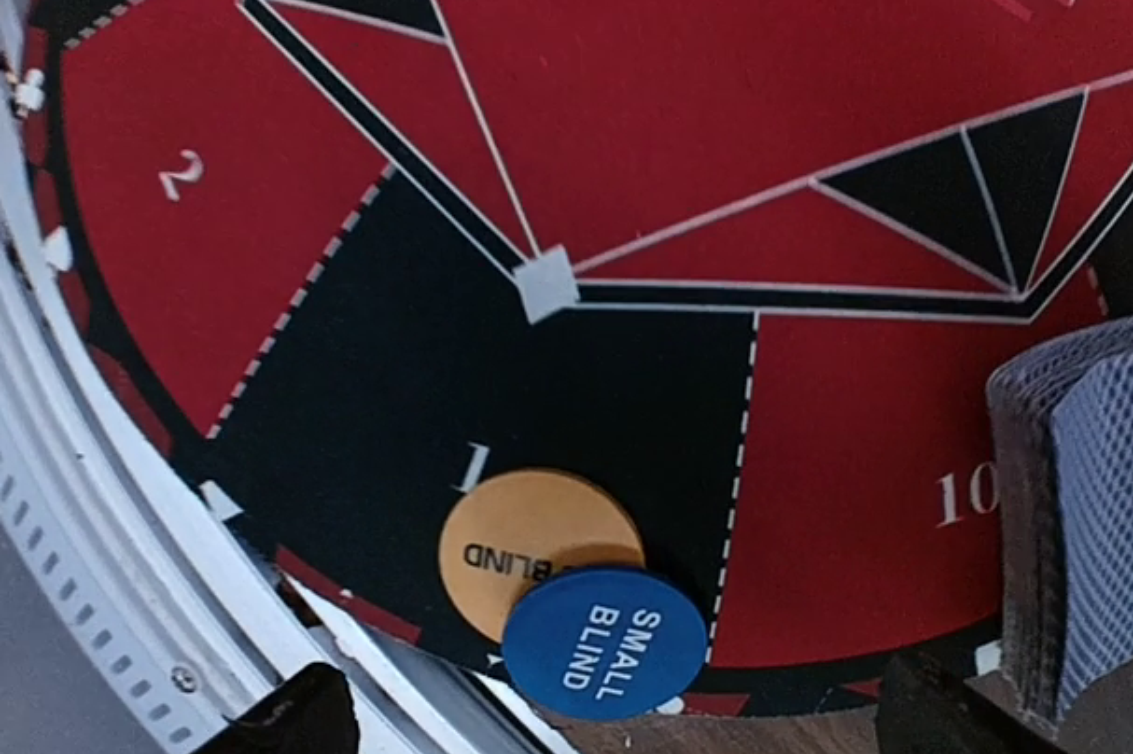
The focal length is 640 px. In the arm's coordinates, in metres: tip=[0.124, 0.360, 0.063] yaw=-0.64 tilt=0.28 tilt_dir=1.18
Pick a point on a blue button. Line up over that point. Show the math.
Blue button: at (603, 642)
Where the gripper would land: (627, 585)
Error right in the image ≈ -0.006 m
Error up in the image ≈ -0.016 m
Image right, in the arm's axes = (cos(yaw), sin(yaw)) = (cos(-0.64), sin(-0.64)) = (0.802, -0.597)
Image up, in the arm's axes = (-sin(yaw), cos(yaw)) = (0.597, 0.802)
Move = error right × image right + error up × image up = -0.006 × (0.802, -0.597) + (-0.016) × (0.597, 0.802) = (-0.014, -0.009) m
New position = tip + move = (0.124, 0.360) + (-0.014, -0.009) = (0.110, 0.351) m
Length of the move = √((-0.014)² + (-0.009)²) = 0.017 m
Lined up before the move (within 0.02 m)? 0.017 < 0.02, so yes
